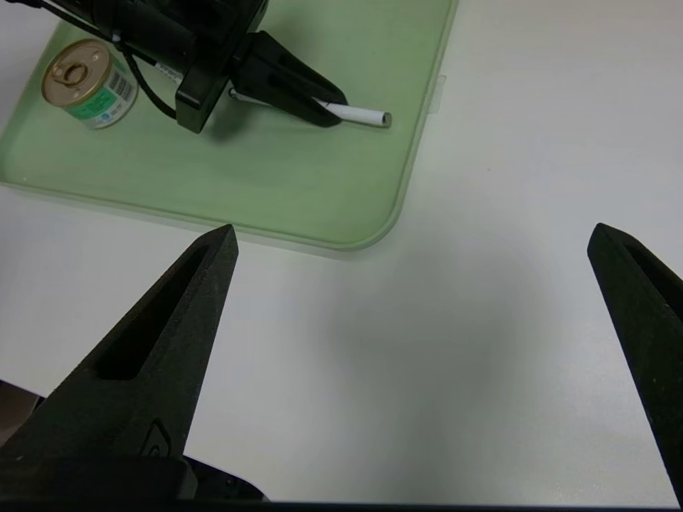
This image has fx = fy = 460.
1. Estimate how far from the lens the surface at (282, 216) is. Give it in metres.
0.317 meters
2. Work out which of the surface at (51, 162) and the surface at (266, 180) is closer to the camera.
The surface at (266, 180)
3. What's the distance from my viewpoint to the surface at (151, 409), in metres?
0.076 meters
4. Let me know whether the surface at (87, 94) is farther from the camera than 0.19 meters.
Yes
5. In this picture, how far from the camera is the surface at (424, 328), in metres?
0.263 meters
6. Distance of the surface at (389, 411) from the lens, in metres?
0.255 meters
7. What is the true 3D distance from the surface at (389, 411) to the surface at (266, 180), in metres?
0.178 meters
